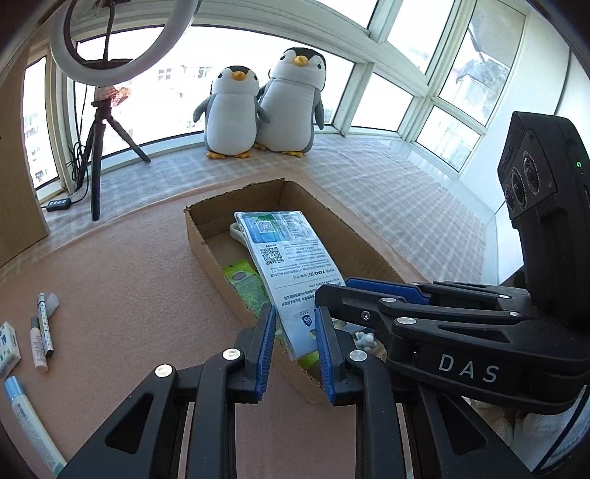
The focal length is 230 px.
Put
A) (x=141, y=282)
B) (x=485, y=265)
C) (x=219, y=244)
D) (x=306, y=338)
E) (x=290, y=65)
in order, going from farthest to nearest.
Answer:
(x=485, y=265)
(x=290, y=65)
(x=219, y=244)
(x=141, y=282)
(x=306, y=338)

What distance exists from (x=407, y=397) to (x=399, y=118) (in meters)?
1.498

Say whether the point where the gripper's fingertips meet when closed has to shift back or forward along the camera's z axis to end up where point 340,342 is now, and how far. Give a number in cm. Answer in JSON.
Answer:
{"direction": "back", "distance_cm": 4.3}

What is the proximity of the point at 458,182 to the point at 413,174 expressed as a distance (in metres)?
0.554

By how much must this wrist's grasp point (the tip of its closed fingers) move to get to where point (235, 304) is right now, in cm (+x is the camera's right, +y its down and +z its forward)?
(-6.2, 1.9, 8.8)

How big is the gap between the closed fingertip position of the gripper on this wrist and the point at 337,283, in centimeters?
3.6

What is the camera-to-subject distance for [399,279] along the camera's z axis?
259 mm

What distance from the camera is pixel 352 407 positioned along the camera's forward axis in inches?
7.94

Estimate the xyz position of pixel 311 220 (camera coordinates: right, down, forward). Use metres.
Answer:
(0.022, -0.046, 0.334)

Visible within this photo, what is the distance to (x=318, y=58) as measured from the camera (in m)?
0.394

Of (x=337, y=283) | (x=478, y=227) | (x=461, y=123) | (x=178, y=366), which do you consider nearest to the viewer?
(x=337, y=283)

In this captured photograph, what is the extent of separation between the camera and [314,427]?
0.180 metres

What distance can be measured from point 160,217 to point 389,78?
1.065 m

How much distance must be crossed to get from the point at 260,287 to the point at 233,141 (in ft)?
1.140

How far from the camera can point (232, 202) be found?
0.965 feet

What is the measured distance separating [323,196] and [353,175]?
0.600ft

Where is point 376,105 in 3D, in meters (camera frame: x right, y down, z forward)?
(0.388, -0.715, 0.891)

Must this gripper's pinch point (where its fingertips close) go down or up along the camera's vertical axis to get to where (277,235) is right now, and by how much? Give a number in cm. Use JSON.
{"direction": "up", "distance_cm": 4.6}

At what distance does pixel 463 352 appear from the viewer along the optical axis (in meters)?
0.047

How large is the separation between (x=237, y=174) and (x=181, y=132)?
8.37 inches

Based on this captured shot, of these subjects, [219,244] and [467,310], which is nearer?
[467,310]

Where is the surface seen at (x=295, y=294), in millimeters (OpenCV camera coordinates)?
(0, 25, 134)

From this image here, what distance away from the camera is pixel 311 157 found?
1.903 feet

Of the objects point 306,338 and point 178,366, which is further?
point 178,366

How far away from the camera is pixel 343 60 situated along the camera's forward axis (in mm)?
573

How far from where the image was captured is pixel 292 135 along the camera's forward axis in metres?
0.504

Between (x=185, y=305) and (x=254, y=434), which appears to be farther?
(x=185, y=305)
